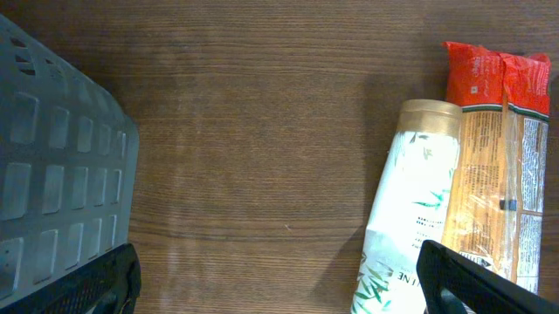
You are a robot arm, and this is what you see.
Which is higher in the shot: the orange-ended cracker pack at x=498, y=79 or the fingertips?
The orange-ended cracker pack at x=498, y=79 is higher in the shot.
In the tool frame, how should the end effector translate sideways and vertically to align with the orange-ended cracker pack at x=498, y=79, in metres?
Aligning the claw with the orange-ended cracker pack at x=498, y=79 in the gripper's frame takes 0.180 metres right and 0.028 metres up.
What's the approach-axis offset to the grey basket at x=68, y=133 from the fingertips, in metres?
Roughly 0.086 metres.
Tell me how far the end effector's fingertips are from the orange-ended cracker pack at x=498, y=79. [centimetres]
About 24.6 centimetres from the orange-ended cracker pack at x=498, y=79.
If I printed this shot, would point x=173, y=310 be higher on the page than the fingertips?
No.
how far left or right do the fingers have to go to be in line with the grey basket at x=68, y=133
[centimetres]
Best guess: 12.6 centimetres left.
